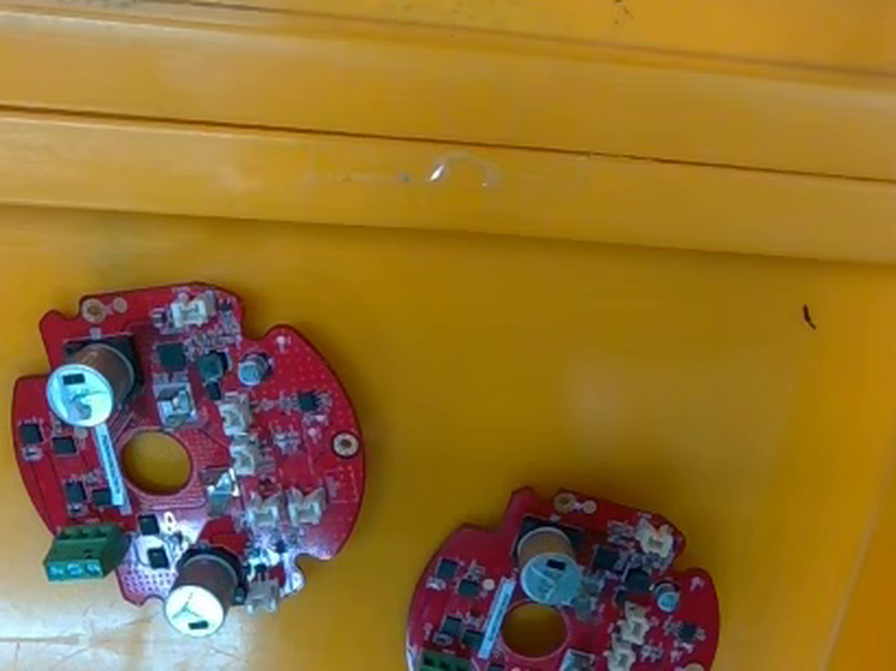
* **the green terminal block seen at 99,549 grasp width:** 2.0 centimetres
